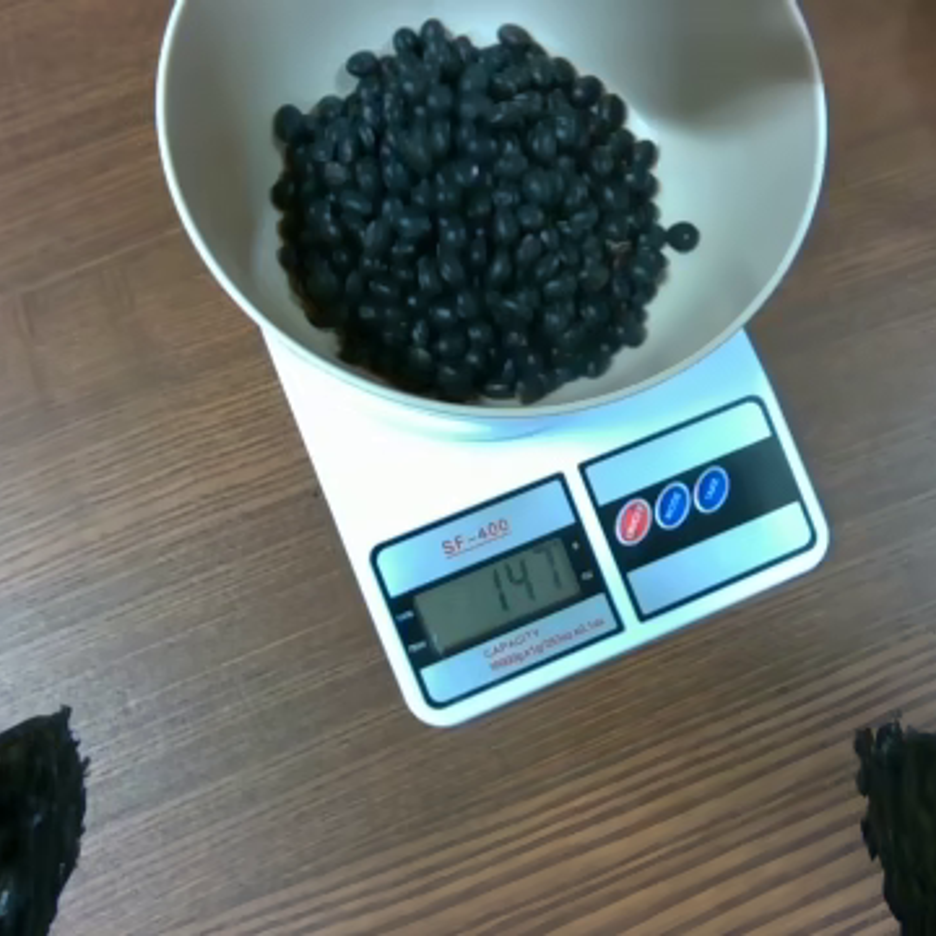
From where this photo was taken, how far away is the small white rectangular digital scale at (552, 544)?
a. 12.6 cm
b. 27.4 cm
c. 59.9 cm
d. 130.9 cm
=> b
From where this photo was taken, how far away is the bowl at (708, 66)?
a. 2.4 cm
b. 5.2 cm
c. 25.2 cm
d. 11.5 cm
=> c
Alignment to the bowl, two components please: lateral and vertical.
a. right: 6.5 cm, down: 7.0 cm
b. left: 6.5 cm, up: 7.0 cm
c. right: 6.5 cm, up: 7.0 cm
d. left: 6.5 cm, down: 7.0 cm
=> c
